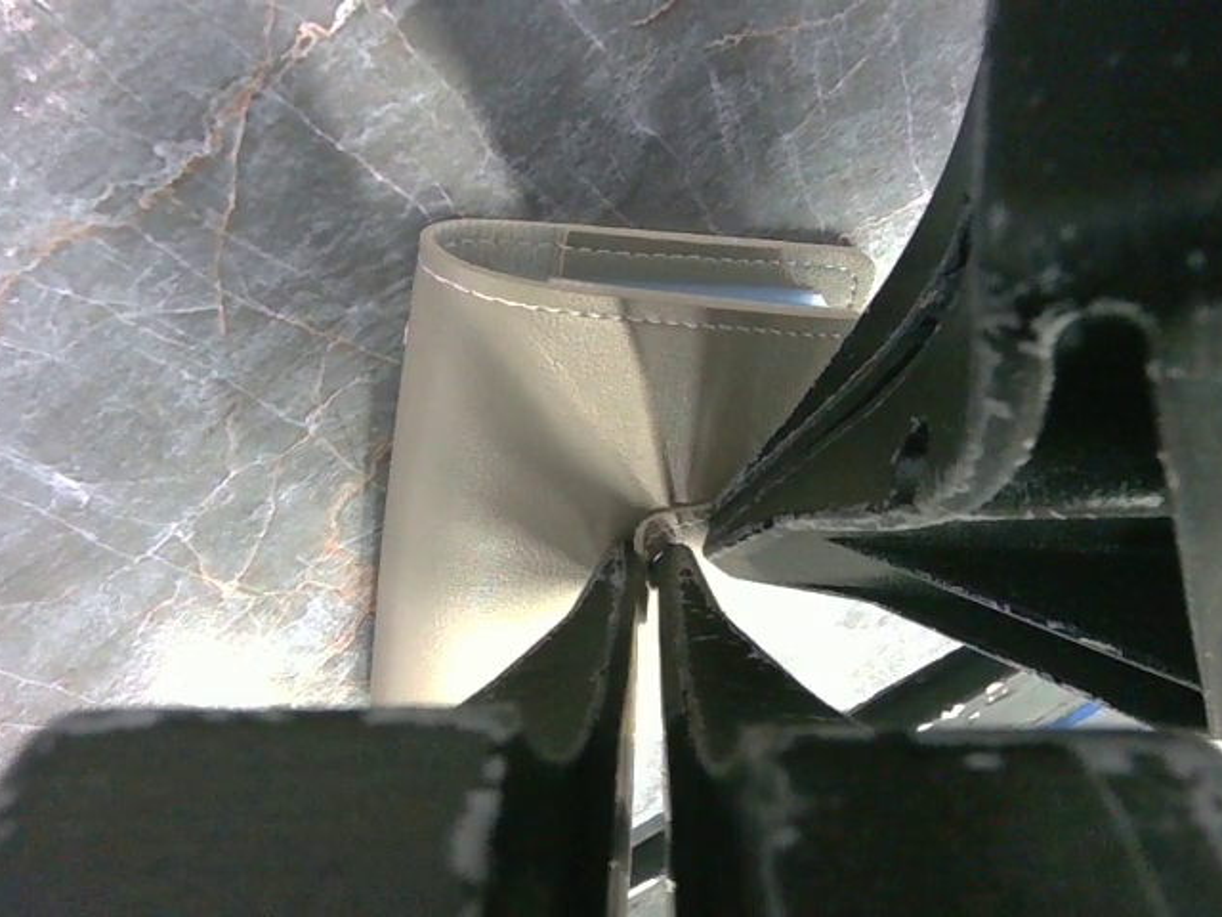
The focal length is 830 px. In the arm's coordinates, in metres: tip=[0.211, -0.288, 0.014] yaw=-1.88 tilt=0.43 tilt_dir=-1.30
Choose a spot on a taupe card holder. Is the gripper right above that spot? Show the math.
Taupe card holder: at (602, 383)
Going straight down, the gripper lands at: (616, 505)
Gap right in the picture ≈ -0.006 m
Gap up in the picture ≈ 0.039 m
Picture right, in the arm's axes = (cos(yaw), sin(yaw)) = (cos(-1.88), sin(-1.88)) = (-0.304, -0.953)
Picture up, in the arm's axes = (-sin(yaw), cos(yaw)) = (0.953, -0.304)
Move = gap right × picture right + gap up × picture up = -0.006 × (-0.304, -0.953) + 0.039 × (0.953, -0.304) = (0.039, -0.006) m
Target = tip + move = (0.211, -0.288) + (0.039, -0.006) = (0.250, -0.294) m
Distance to move = √(0.039² + (-0.006)²) = 0.039 m
Lined up (within 0.02 m)? 0.039 ≥ 0.02, so no
